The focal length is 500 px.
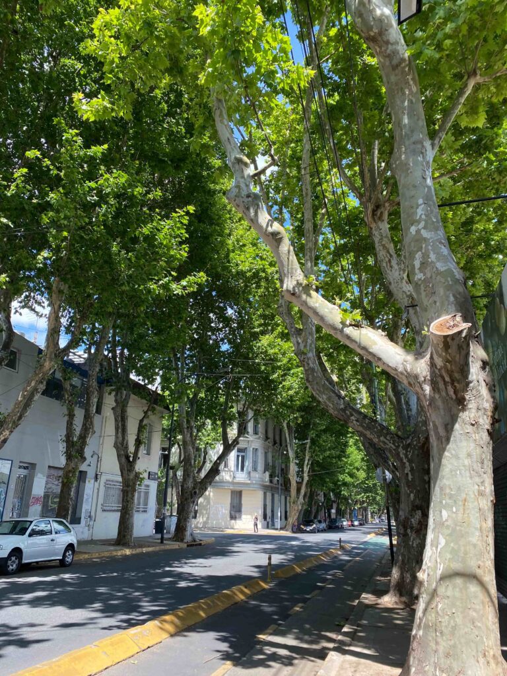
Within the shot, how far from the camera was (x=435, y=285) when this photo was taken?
4594mm

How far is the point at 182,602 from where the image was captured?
8.80 m

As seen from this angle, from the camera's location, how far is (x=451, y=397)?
13.6 ft

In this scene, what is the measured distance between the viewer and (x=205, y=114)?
848cm

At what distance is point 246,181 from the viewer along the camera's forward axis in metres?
6.45

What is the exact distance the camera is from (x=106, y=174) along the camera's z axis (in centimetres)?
1162

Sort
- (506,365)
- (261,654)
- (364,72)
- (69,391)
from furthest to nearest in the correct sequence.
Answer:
(69,391) > (364,72) > (506,365) > (261,654)

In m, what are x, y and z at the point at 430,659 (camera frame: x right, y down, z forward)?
(1.33, 2.43, 3.76)

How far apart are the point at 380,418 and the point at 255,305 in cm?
719

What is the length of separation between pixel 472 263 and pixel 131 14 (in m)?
10.7

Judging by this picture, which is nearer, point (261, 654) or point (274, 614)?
point (261, 654)

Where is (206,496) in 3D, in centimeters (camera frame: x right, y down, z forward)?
(-419, 1423, 4478)

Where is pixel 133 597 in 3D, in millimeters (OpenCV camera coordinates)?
(-2184, 4736, 9070)

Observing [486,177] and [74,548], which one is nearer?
[486,177]

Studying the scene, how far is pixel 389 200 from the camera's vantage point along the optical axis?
9180 mm

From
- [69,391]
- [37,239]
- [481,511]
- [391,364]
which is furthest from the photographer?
[69,391]

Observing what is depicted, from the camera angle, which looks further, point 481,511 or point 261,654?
point 261,654

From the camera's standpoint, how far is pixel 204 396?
2394 cm

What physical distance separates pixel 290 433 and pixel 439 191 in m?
32.4

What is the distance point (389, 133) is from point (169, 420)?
23.0 metres

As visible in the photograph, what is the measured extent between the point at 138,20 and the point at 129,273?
226 inches

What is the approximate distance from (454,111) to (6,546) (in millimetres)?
13054

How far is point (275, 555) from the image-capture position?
1945cm
